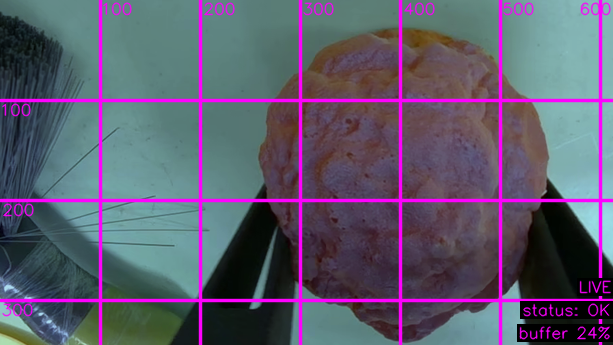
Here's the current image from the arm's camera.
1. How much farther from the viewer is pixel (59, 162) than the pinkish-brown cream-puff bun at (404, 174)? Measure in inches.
2.8 inches.
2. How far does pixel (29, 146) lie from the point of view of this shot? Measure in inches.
5.3 inches.
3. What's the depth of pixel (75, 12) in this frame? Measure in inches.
5.3 inches.
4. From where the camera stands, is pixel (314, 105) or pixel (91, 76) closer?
Pixel (314, 105).
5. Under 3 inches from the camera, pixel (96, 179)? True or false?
False.
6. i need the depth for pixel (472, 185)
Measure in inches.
3.4 inches.
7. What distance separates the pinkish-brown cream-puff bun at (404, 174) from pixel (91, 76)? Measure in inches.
4.1 inches.
